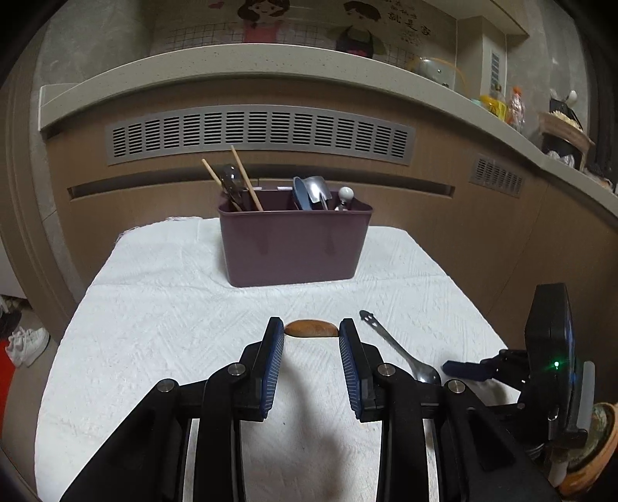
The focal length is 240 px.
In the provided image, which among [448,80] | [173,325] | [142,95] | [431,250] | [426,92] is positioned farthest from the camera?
[448,80]

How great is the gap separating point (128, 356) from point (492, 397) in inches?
15.87

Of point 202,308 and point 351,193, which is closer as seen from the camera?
point 202,308

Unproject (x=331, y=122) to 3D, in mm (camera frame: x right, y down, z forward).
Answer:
(37, -237, 357)

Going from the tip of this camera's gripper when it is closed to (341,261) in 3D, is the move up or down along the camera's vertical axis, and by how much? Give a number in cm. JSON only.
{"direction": "up", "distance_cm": 3.4}

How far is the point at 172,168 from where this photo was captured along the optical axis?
0.344 m

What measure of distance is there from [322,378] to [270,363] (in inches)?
5.67

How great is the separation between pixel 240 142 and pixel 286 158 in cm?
8.5

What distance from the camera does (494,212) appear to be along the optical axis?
21.10 inches

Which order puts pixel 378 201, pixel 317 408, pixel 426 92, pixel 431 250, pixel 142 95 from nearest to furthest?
pixel 317 408 → pixel 142 95 → pixel 426 92 → pixel 378 201 → pixel 431 250

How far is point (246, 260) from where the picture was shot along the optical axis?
27.4cm

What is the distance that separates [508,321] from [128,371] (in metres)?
1.229

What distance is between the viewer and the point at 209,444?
0.044m

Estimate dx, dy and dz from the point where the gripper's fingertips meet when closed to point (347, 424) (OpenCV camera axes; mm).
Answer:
(32, 105, 37)

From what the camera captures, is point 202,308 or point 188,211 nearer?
point 202,308

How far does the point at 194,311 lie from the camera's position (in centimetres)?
25.2

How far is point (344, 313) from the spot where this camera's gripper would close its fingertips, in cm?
15.8

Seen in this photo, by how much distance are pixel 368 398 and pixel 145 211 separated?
0.478 meters

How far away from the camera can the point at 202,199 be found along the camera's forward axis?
394mm

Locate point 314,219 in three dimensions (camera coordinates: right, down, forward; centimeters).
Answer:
(0.5, -4.7, 26.7)

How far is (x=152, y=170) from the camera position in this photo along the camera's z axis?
334 millimetres

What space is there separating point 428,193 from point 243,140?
1.312 feet

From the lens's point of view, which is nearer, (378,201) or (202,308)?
(202,308)

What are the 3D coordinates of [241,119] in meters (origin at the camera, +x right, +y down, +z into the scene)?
(-0.111, -0.230, 0.327)

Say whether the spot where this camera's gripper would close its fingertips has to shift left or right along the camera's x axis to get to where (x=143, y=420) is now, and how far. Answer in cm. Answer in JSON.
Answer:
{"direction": "left", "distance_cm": 5.2}

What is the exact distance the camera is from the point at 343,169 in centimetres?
41.9

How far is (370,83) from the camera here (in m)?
0.303
